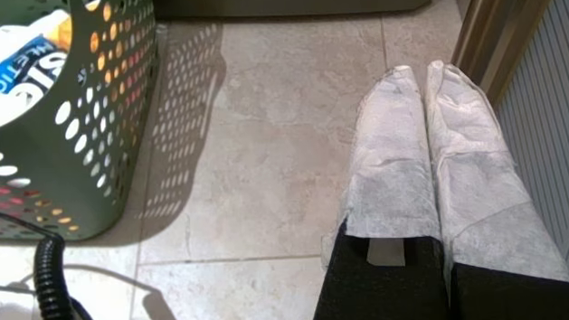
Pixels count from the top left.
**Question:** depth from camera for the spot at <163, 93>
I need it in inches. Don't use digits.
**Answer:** thirty-five inches

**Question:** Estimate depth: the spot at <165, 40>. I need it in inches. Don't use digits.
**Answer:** thirty-six inches

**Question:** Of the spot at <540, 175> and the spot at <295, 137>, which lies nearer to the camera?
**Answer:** the spot at <540, 175>

